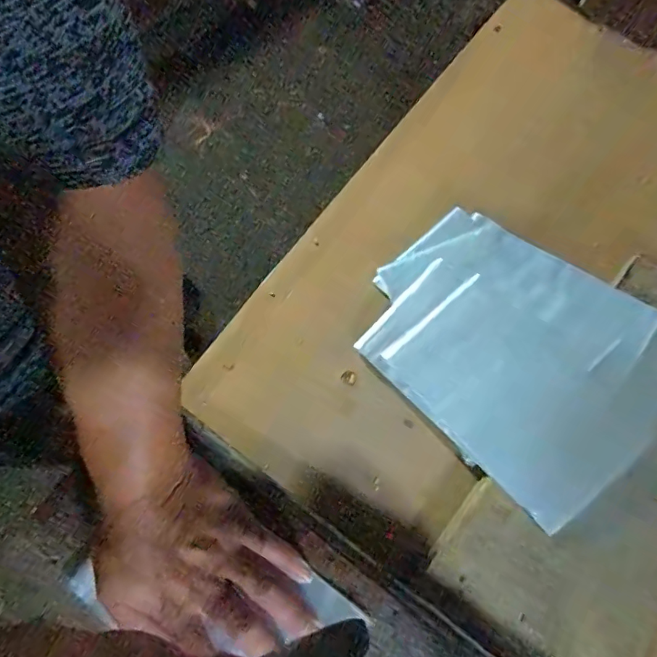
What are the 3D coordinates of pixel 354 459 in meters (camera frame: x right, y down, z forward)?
(0.022, 0.111, 0.409)

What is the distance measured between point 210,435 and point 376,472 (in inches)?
5.47

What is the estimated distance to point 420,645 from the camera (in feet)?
1.08

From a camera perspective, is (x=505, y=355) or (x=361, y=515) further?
(x=505, y=355)

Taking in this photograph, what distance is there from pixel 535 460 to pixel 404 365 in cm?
12.6

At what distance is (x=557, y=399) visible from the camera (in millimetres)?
404

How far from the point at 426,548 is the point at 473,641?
0.06m

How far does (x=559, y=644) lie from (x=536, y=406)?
169mm

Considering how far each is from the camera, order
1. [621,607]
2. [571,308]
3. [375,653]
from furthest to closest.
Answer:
[571,308] > [621,607] > [375,653]

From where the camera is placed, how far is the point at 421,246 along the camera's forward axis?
0.45m

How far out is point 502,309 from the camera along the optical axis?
0.43 m

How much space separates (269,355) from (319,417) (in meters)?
0.07

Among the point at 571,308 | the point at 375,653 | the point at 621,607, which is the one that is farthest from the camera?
the point at 571,308

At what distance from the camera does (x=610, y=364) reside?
40.7 centimetres

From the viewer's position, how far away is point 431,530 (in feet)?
1.24

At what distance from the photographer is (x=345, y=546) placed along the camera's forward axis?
35.7 centimetres

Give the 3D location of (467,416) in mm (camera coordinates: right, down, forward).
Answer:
(115, 73, 405)

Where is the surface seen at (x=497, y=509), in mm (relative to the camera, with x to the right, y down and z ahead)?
(131, 141, 381)

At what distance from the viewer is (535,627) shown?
1.161 feet

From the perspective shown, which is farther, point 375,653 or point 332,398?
point 332,398

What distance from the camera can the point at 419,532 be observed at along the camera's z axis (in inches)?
14.84

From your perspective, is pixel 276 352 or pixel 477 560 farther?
pixel 276 352
